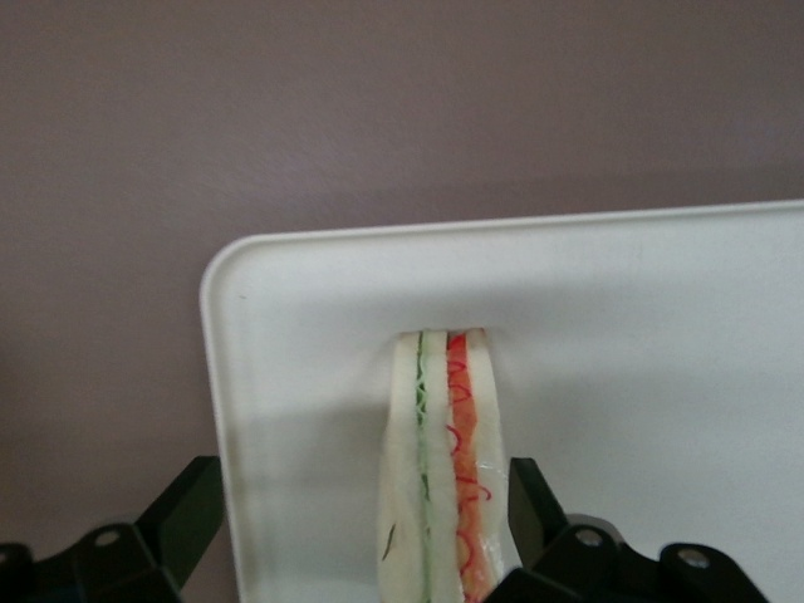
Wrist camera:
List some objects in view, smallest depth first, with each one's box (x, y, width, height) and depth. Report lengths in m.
- sandwich: [377, 329, 131, 274], 0.208 m
- white tray: [202, 202, 602, 401], 0.270 m

